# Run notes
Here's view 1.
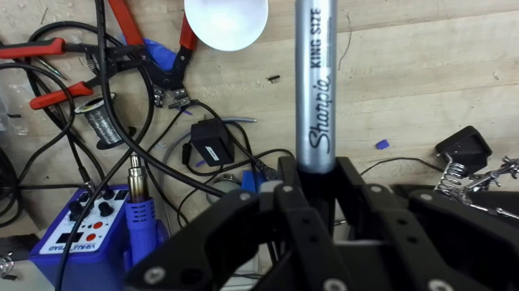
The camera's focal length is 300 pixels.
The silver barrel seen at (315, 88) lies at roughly 142 mm from the camera.
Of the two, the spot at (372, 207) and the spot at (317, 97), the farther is the spot at (317, 97).
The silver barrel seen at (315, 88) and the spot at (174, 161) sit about 355 mm from each other.
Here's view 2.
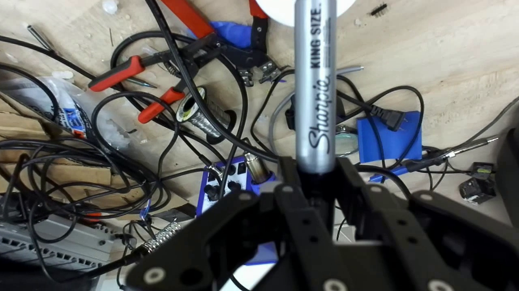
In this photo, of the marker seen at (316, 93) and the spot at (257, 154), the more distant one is the spot at (257, 154).
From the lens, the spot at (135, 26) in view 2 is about 309 mm away.
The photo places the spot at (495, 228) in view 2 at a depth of 102 mm.
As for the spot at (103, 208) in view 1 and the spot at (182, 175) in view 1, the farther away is the spot at (103, 208) in view 1.
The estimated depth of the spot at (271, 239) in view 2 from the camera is 123 mm.
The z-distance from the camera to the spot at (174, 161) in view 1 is 456 mm.
